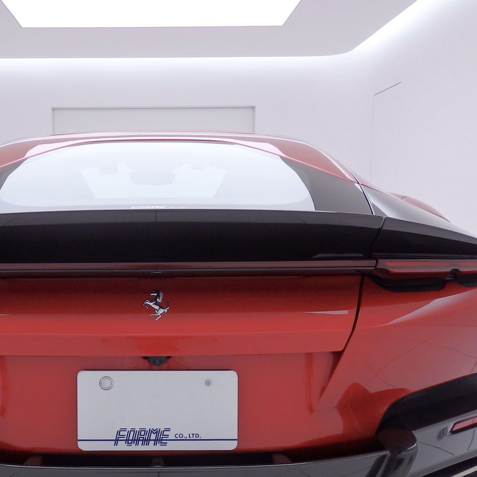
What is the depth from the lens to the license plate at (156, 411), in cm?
133.5
